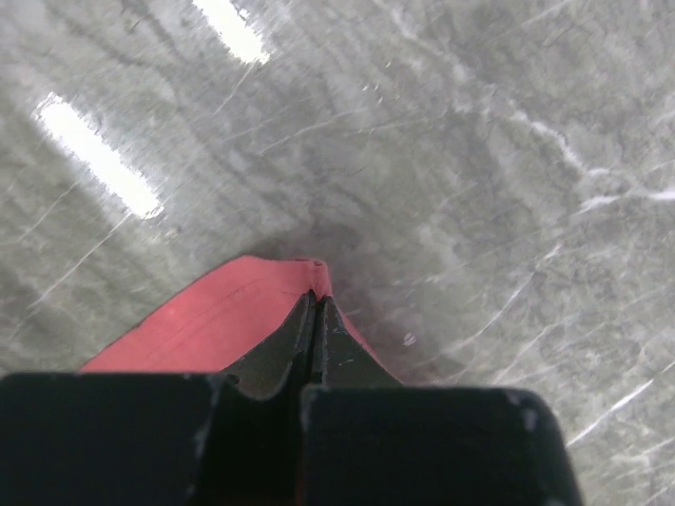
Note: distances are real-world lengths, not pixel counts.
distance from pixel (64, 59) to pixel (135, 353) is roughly 13.0 cm
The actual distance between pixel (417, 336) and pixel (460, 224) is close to 6.5 cm.
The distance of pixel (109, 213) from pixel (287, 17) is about 10.9 cm.
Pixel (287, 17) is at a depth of 15.8 cm.
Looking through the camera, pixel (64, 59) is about 15.2 cm away.
